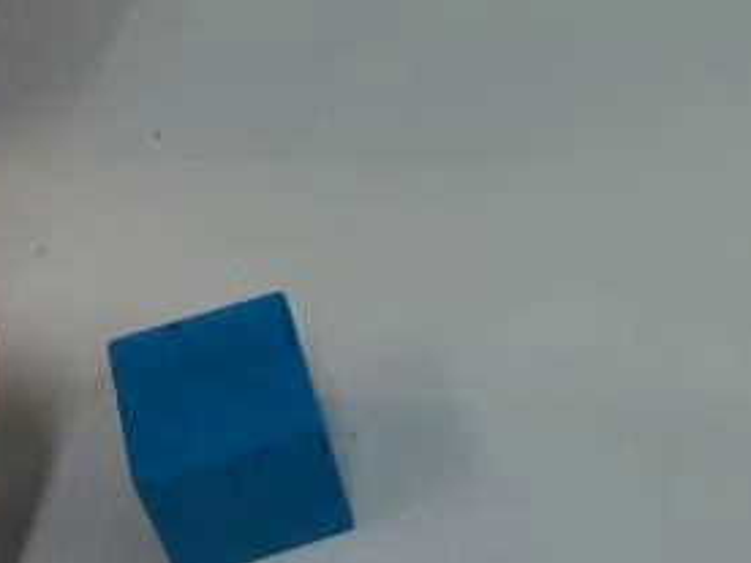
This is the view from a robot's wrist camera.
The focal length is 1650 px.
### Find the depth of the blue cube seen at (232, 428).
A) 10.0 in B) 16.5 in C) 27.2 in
B

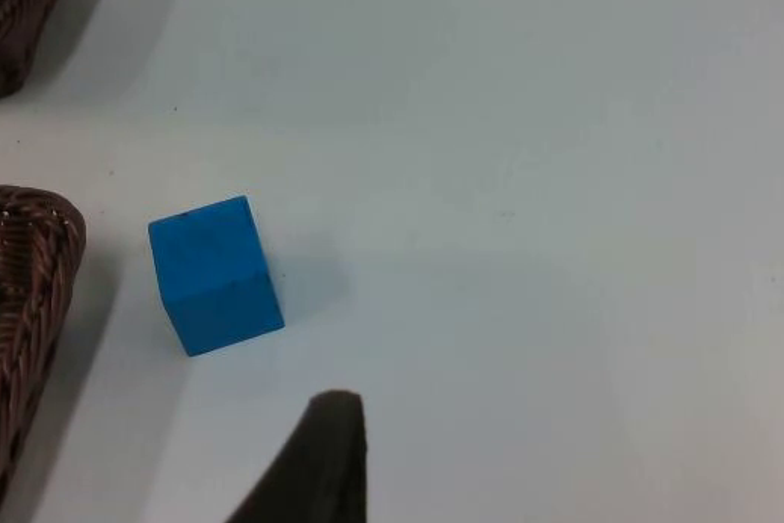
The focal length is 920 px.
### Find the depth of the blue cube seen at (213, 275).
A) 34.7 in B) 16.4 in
B

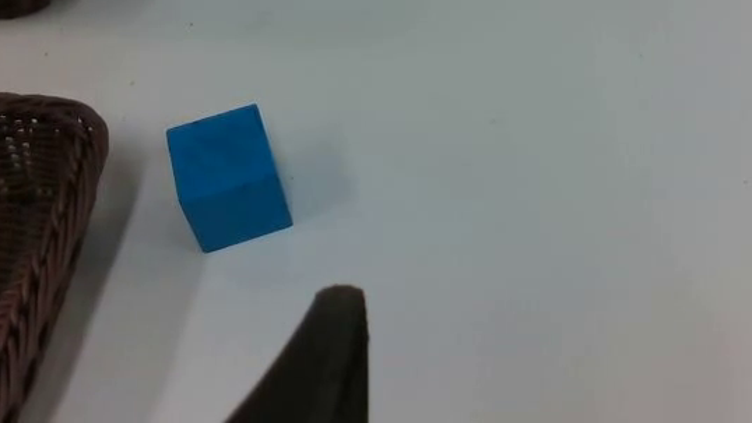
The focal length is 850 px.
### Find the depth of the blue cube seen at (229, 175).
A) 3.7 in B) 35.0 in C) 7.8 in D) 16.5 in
D

